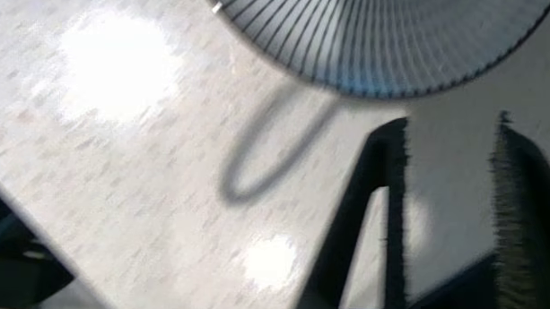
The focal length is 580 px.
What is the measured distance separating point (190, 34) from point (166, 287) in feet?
0.43

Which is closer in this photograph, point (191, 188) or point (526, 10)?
point (526, 10)

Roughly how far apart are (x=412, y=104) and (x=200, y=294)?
15.3 cm

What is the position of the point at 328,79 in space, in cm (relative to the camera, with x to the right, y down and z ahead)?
(2.6, -3.5, 26.6)

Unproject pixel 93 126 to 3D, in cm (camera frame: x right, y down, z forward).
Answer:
(-8.4, -1.3, 30.1)

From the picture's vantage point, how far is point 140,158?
0.30m

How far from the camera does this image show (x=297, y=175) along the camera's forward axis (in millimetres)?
307

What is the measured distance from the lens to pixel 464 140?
30.0cm

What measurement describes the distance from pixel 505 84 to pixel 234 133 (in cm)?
14.5

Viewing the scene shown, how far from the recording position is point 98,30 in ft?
0.96

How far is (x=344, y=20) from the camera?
27.3cm

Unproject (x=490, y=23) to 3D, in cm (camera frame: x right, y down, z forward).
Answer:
(10.3, -6.4, 26.4)

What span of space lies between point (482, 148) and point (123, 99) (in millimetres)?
185

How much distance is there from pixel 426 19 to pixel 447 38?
0.53 inches

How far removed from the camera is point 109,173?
1.005 ft

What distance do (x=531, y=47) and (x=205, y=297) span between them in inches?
8.70

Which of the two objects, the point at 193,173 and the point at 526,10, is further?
the point at 193,173

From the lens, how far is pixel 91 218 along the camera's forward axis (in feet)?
1.02

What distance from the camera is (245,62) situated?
0.29 m

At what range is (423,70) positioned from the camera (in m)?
0.27
